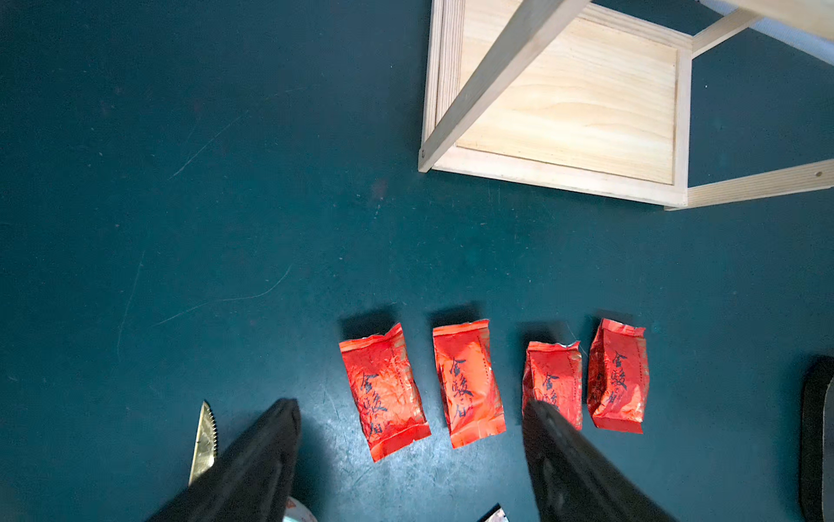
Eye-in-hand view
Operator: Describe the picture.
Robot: Four small red packets with dark writing lie in a row on a dark teal surface, with a pale wooden frame above them and dark gripper fingers at the bottom edge.
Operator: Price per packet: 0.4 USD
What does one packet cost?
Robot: 0.4 USD
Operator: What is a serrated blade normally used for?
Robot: It is normally used for cutting or sawing through things.
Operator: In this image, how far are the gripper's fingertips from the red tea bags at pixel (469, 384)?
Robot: 0.183 m
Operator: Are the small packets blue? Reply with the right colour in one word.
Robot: Red
